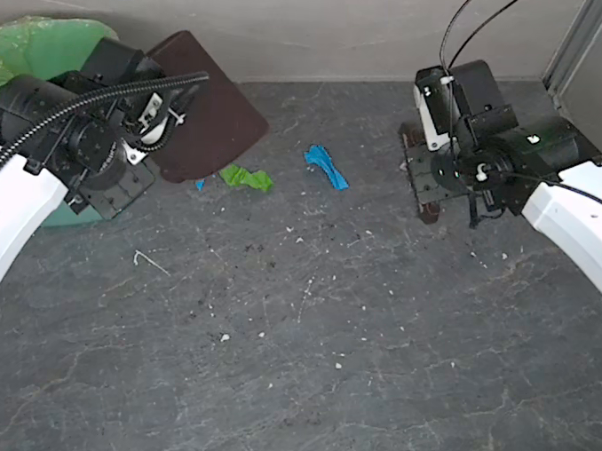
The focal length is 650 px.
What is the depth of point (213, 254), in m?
1.002
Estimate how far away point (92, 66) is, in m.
0.541
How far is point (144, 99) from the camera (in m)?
0.566
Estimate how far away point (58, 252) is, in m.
1.009
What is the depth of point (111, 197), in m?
0.643
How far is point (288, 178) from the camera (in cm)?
109.8
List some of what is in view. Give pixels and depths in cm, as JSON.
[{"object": "blue paper scrap", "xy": [318, 154], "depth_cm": 110.7}]
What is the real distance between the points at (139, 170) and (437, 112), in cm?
29.9
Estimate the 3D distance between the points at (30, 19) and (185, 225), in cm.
39.4
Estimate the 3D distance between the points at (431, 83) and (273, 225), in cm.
46.4
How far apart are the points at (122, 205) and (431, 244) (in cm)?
57.7
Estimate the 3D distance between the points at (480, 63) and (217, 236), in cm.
53.1
